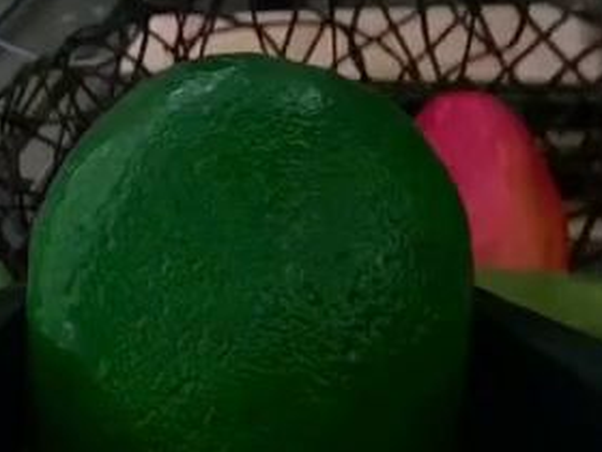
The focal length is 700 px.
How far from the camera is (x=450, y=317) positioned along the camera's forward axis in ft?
0.30

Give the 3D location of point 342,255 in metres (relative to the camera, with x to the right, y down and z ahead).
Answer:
(0.005, 0.003, 0.084)

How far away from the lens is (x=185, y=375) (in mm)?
79

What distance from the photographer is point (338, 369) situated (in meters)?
0.08

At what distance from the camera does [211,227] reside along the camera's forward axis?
82mm

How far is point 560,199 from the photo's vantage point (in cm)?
29.2

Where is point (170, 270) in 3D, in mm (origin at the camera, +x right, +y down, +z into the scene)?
(-15, 5, 80)

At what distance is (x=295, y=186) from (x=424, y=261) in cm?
1.8

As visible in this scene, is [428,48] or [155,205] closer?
[155,205]

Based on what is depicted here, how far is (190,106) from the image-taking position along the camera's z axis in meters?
0.09

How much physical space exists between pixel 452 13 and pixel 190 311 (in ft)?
1.01

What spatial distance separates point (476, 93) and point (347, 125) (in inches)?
9.35

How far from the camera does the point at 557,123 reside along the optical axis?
32.0 cm

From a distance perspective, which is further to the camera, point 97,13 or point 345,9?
point 97,13

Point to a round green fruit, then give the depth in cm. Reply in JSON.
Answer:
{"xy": [246, 311], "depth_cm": 8.0}

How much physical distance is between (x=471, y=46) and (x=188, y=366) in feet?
1.00

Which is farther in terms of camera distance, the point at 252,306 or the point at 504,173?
the point at 504,173

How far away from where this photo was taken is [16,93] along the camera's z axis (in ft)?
1.06
